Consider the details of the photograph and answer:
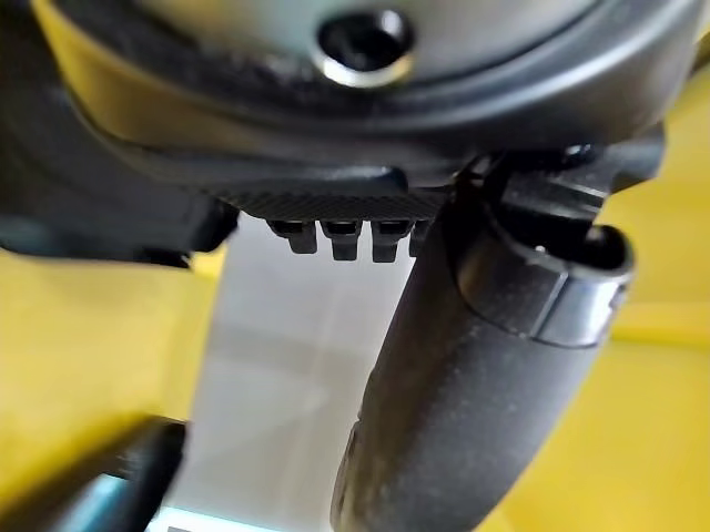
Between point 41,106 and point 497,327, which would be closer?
point 497,327

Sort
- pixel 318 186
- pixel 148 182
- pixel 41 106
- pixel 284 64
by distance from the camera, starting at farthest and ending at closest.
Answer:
pixel 148 182 → pixel 41 106 → pixel 318 186 → pixel 284 64

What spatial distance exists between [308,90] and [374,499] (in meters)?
0.087

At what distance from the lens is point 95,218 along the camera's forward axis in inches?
8.39

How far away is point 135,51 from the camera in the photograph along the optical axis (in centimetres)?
4.0

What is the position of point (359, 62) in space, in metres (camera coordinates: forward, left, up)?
(0.043, 0.001, 0.028)

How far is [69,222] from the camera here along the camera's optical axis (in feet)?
0.657

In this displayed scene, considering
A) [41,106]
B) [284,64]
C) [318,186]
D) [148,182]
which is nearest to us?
[284,64]

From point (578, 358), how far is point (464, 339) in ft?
0.063

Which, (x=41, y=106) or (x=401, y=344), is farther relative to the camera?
(x=41, y=106)

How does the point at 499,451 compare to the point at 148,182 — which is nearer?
the point at 499,451

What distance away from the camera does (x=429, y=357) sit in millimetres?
66

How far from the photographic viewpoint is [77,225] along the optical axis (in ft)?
0.673

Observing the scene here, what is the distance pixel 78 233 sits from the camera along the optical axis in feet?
0.684

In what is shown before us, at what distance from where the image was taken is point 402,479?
0.075 meters

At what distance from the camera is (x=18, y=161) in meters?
0.162

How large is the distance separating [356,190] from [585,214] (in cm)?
4.0

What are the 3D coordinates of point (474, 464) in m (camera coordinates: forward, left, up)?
(0.068, -0.022, -0.038)

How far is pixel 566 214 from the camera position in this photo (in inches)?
2.18

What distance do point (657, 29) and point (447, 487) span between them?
83mm

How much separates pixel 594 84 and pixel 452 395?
0.176 ft

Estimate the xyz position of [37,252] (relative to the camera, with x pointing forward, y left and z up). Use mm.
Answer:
(192, 189, 16)

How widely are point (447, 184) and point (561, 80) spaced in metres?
0.024
